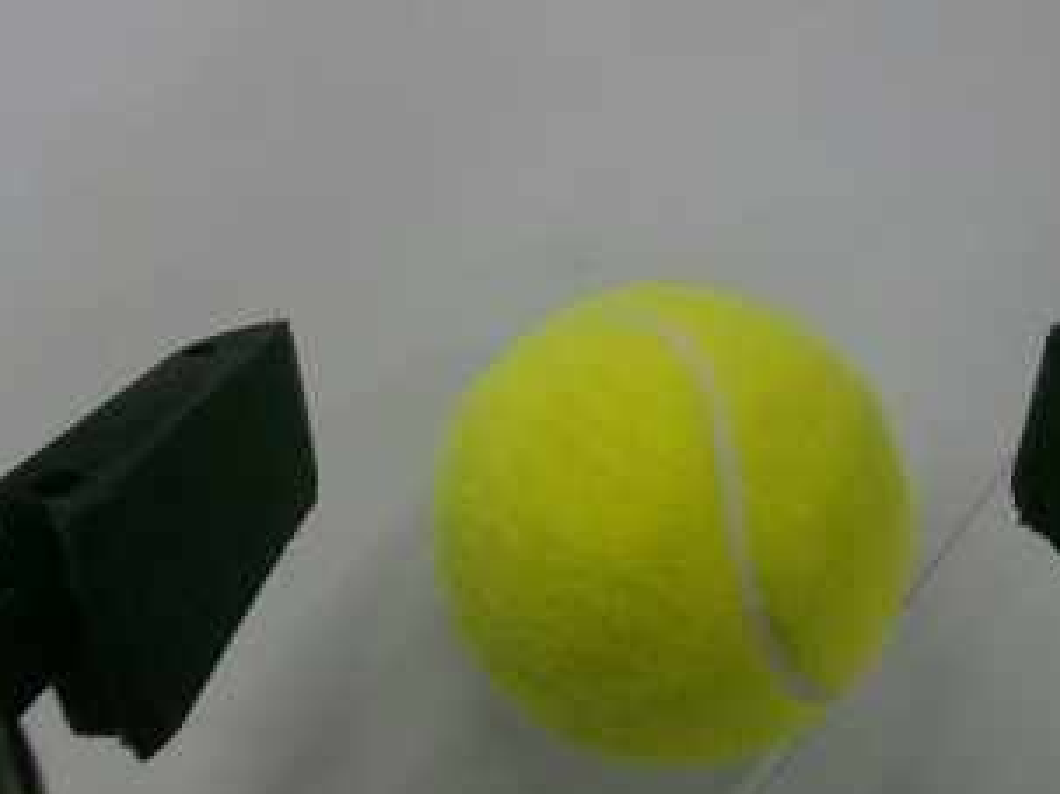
Operator: In the real world, how wide is the ball, in centimeters? Just the number.
Robot: 5.9
Operator: Tell me how far into the scene the ball sits, measured from the camera. Give it in centimeters. Just the number.
Robot: 8.1
